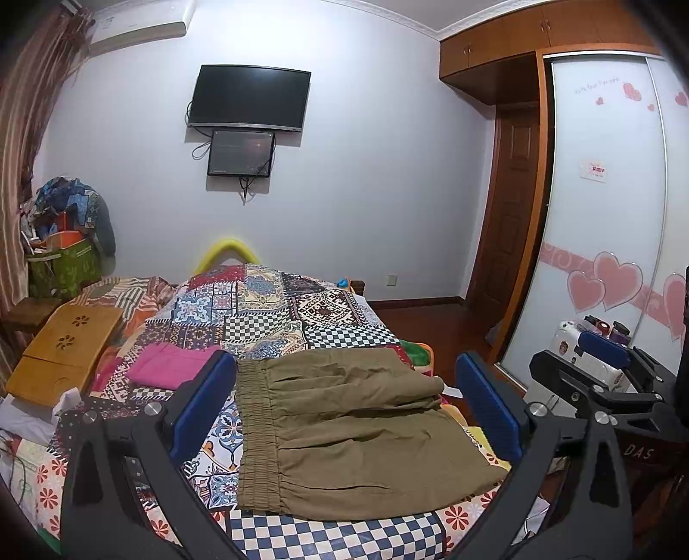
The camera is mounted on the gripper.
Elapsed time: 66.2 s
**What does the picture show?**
Two black robotic grippers with blue pads reach over a bed with a patchwork cover, where an olive garment and a folded pink cloth lie, in a room with wall-mounted screens and a heart-decorated wardrobe.

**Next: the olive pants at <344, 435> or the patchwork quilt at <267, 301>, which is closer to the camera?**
olive pants

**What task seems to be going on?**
The grippers seem to be folding clothes on a bed.

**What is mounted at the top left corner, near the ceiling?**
A white air conditioner

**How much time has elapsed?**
66.2 s

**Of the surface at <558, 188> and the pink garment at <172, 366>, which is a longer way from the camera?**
surface at <558, 188>

